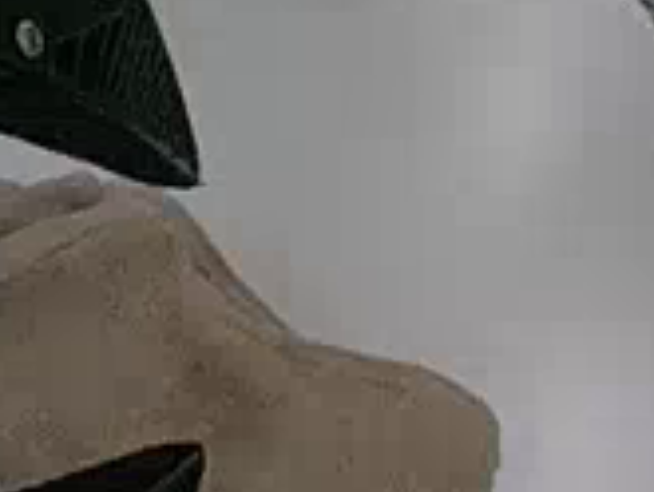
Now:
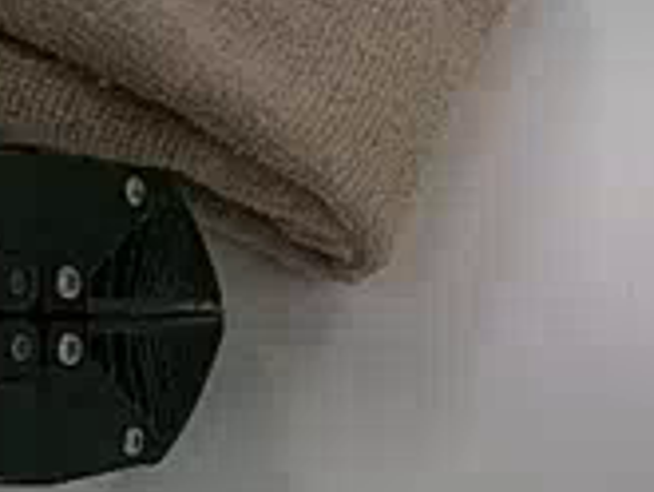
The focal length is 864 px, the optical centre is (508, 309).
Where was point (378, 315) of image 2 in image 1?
out of view
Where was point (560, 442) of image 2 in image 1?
out of view
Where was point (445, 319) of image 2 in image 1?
out of view
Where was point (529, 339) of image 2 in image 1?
out of view
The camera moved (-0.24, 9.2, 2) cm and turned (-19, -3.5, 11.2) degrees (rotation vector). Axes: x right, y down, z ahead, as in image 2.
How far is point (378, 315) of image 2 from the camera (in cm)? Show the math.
Same point in image 1: out of view, so can't triangulate
Depth ≈ 22.1 cm
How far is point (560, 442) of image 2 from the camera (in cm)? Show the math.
Same point in image 1: out of view, so can't triangulate
Depth ≈ 22.2 cm
